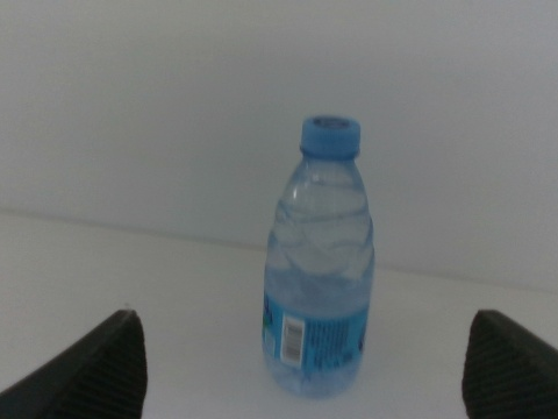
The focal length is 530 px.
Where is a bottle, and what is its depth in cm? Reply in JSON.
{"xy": [328, 176], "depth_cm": 27.8}
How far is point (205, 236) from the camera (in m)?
0.51
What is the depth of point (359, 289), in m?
0.30
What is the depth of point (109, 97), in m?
0.47
